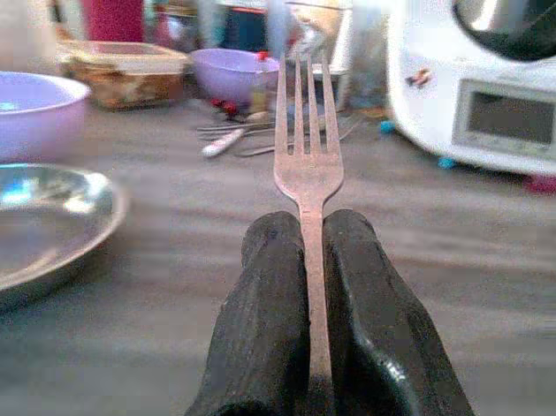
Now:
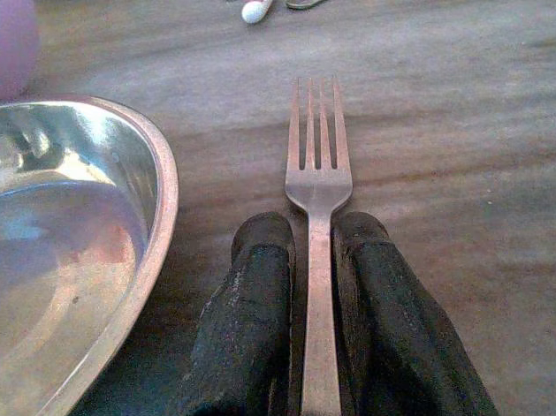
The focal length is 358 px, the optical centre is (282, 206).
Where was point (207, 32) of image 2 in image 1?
[179, 154]
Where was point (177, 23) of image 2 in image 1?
[164, 145]
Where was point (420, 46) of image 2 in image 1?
hidden
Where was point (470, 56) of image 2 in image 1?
hidden
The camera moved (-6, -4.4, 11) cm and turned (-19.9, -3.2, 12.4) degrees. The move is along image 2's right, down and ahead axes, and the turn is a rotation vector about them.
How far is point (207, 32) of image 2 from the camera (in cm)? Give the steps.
Match in image 1: (179, 154)
Lens distortion: small
Corrected for the turn = (179, 154) rotated by (19.9, 3.2, -12.4) degrees = (167, 42)
Parallax in x = 167 - 207 = -40 px
Pixels from centre = 167 - 282 = -115 px
Depth = (focal length × move right - pixels from centre × move ahead) / parallax = (358 × (-6) - (-115) × 11) / (-40) = (-2148 - (-1265)) / (-40) = -883 / (-40) = 22.1 cm
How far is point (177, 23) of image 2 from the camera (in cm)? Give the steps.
Match in image 1: (164, 145)
Lens distortion: small
Corrected for the turn = (164, 145) rotated by (19.9, 3.2, -12.4) degrees = (148, 36)
Parallax in x = 148 - 177 = -29 px
Pixels from centre = 148 - 282 = -134 px
Depth = (focal length × move right - pixels from centre × move ahead) / parallax = (358 × (-6) - (-134) × 11) / (-29) = (-2148 - (-1474)) / (-29) = -674 / (-29) = 23.2 cm
